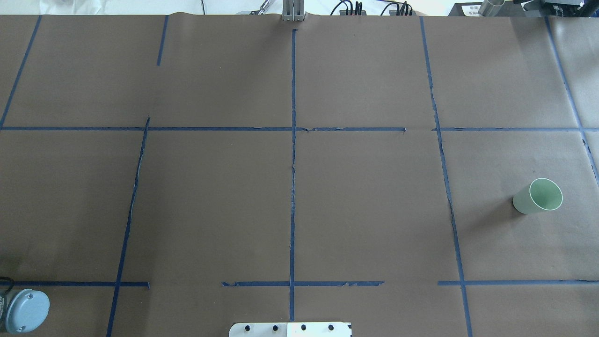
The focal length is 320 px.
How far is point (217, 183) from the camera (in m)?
0.845
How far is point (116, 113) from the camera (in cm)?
91.0
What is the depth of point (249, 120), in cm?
90.8
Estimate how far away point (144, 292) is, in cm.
74.6
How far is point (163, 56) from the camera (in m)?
0.976
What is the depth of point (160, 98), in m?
0.931
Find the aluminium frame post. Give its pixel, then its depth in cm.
(293, 10), 98.9 cm
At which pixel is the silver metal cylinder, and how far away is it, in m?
(488, 8), 1.076 m
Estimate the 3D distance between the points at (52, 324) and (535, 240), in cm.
114.0
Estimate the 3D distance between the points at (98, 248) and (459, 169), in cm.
93.1
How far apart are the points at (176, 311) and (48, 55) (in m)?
0.856
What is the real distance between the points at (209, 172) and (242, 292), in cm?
31.1
